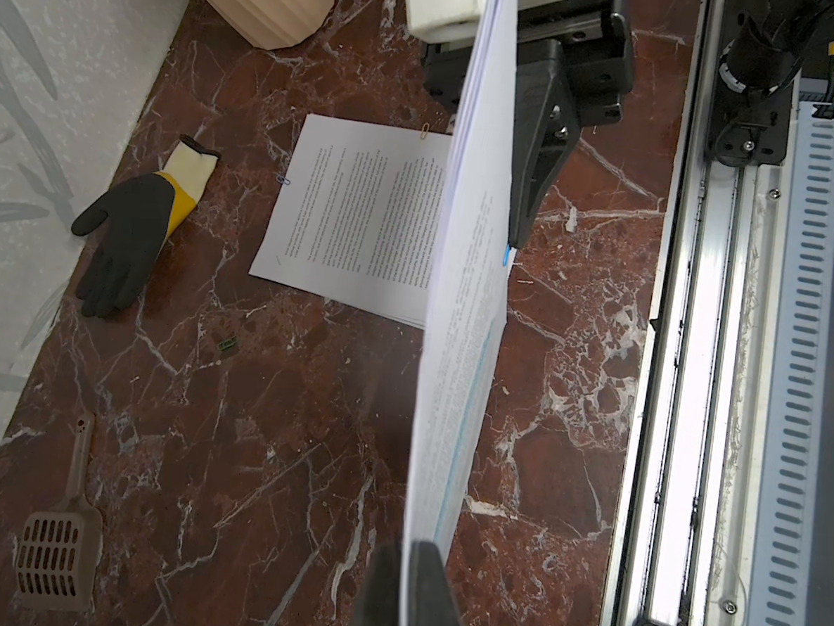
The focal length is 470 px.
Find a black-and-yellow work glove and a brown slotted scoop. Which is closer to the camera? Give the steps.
Black-and-yellow work glove: at (145, 206), depth ≈ 60.0 cm
Brown slotted scoop: at (60, 537), depth ≈ 51.5 cm
Compare the depths: 51.5 < 60.0
Closer to the camera: brown slotted scoop
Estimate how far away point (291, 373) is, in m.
0.53
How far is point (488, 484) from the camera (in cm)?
45.5
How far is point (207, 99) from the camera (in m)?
0.67
